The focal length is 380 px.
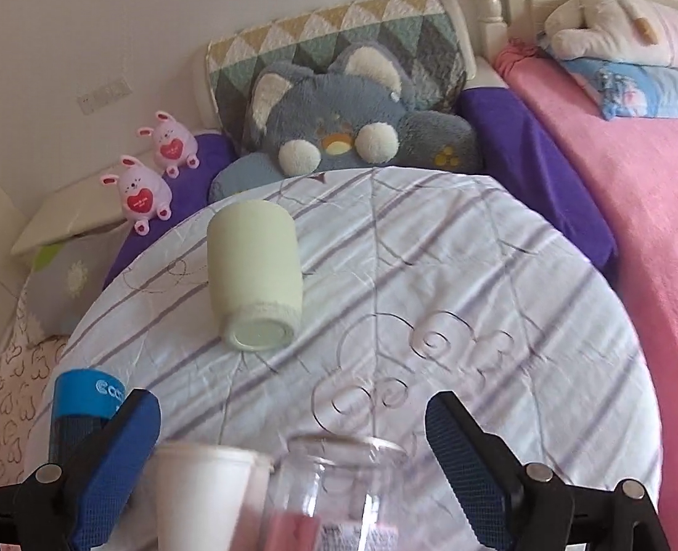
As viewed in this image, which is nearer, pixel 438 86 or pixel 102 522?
pixel 102 522

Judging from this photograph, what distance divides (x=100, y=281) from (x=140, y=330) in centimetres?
75.8

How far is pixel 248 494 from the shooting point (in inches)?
7.19

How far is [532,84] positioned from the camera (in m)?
0.795

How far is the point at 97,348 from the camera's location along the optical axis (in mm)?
338

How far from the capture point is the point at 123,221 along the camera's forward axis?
3.534 ft

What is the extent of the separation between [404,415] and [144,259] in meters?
0.351

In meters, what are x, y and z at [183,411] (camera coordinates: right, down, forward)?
(-0.123, 0.109, 0.272)

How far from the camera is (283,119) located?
84.6cm

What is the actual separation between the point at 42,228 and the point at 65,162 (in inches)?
13.09

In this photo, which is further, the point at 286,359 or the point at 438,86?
the point at 438,86

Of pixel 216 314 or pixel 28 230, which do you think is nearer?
pixel 216 314

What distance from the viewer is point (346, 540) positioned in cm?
14.1

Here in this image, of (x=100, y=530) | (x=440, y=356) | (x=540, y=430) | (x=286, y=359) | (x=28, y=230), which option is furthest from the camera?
(x=28, y=230)

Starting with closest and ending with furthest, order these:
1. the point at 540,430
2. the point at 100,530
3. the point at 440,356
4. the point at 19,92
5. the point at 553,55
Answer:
the point at 100,530, the point at 540,430, the point at 440,356, the point at 553,55, the point at 19,92

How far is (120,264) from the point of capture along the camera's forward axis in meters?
0.684

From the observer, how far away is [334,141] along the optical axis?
2.730 ft

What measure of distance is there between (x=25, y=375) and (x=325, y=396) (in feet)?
4.236

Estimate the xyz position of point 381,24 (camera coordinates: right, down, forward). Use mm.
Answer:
(128, -643, 822)

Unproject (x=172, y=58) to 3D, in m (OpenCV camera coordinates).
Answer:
(-0.529, -0.740, 1.032)

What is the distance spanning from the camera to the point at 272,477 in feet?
0.724

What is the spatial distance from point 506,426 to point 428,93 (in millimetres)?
855

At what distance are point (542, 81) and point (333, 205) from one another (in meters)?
0.802
